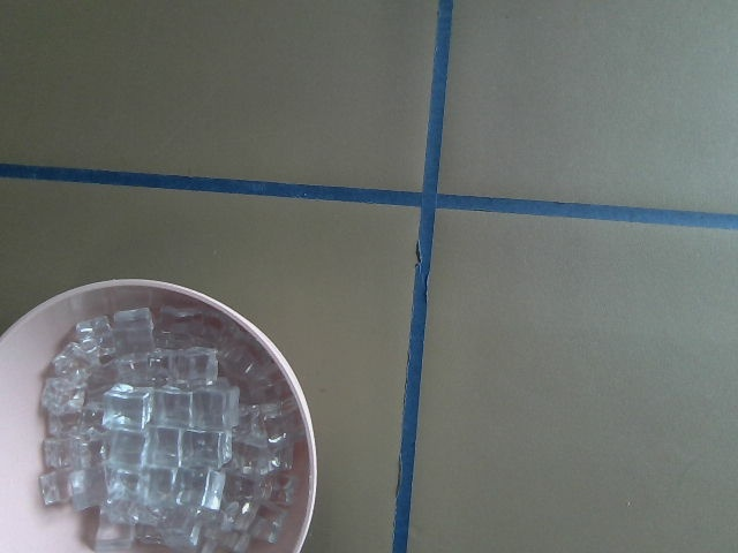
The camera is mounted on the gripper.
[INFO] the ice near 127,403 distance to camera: 32.3 cm.
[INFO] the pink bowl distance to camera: 32.5 cm.
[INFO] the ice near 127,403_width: 2.8 cm.
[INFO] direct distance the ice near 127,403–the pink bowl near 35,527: 9.6 cm.
